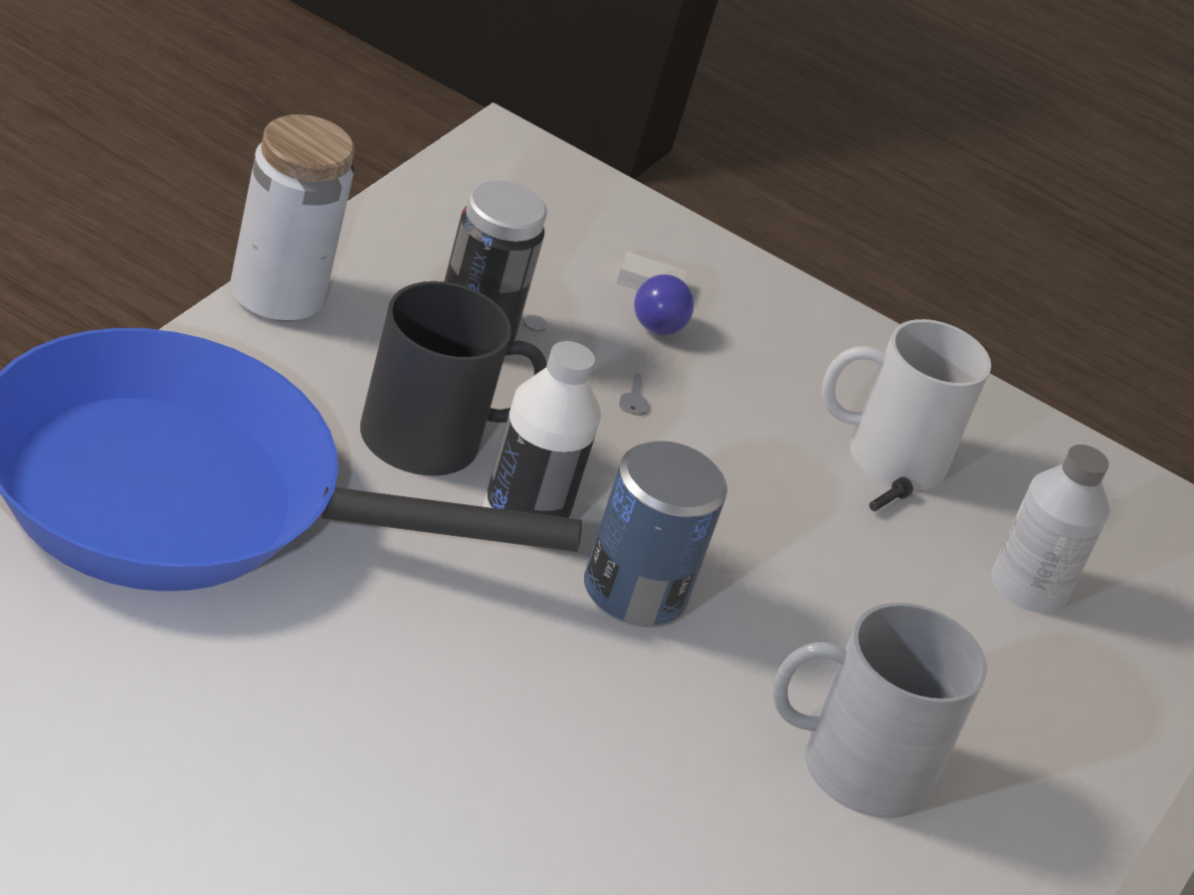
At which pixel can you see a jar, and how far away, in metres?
(498, 245), 1.969 metres

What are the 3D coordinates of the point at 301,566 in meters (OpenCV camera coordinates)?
(-0.197, 0.079, 1.813)

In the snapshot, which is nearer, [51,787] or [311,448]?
[51,787]

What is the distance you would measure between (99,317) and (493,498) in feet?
3.861

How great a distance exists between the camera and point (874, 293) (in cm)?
334.0

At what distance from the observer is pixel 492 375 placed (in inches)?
74.02

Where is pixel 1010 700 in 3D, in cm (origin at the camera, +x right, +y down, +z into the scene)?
(28.6, 17.5, 188.2)

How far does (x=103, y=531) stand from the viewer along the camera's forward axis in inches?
70.35

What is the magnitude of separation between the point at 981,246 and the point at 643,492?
1785 mm

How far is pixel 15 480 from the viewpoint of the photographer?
1.803m

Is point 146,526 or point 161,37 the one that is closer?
point 146,526

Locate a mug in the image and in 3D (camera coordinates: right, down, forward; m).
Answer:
(912, 401), at (0.231, -0.034, 1.986)

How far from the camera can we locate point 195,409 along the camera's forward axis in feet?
6.243

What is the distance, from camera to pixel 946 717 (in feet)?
5.612

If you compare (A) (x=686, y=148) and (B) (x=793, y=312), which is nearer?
(B) (x=793, y=312)

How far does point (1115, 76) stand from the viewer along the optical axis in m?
3.917

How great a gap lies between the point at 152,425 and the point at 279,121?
242 millimetres

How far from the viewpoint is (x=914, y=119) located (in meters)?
3.685

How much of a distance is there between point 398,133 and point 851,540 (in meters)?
1.518
